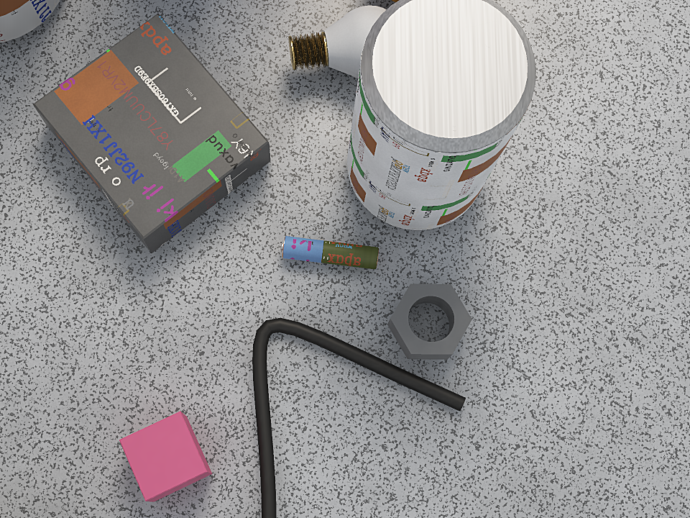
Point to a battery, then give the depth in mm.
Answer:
[330, 252], 494 mm

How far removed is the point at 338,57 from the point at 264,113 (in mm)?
47

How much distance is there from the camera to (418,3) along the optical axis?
1.321 feet

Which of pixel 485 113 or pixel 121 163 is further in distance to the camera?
pixel 121 163

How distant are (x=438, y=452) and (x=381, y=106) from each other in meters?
0.173

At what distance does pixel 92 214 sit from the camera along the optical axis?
50.4 cm

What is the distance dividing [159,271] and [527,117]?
19.2 centimetres

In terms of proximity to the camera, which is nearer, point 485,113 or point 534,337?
point 485,113

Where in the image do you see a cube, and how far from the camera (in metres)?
(165, 457), 0.453 metres

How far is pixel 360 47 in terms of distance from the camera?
1.623 feet

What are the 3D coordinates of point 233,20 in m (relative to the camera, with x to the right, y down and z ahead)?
(-0.055, -0.118, 0.529)

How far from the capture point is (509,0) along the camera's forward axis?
538 mm

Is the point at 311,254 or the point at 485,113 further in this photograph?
the point at 311,254

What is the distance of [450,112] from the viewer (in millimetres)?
393

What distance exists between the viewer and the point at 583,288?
1.661 ft

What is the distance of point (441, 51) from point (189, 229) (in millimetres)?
165

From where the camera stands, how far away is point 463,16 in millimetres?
402

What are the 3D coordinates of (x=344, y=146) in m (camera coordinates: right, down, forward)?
(0.000, -0.054, 0.517)

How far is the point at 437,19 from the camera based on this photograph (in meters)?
0.401
